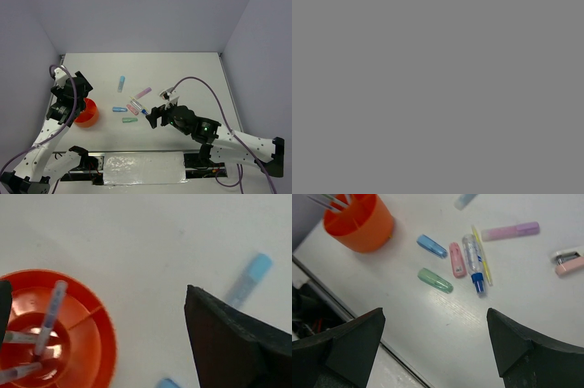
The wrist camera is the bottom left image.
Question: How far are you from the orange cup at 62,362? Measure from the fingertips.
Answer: 0.166 m

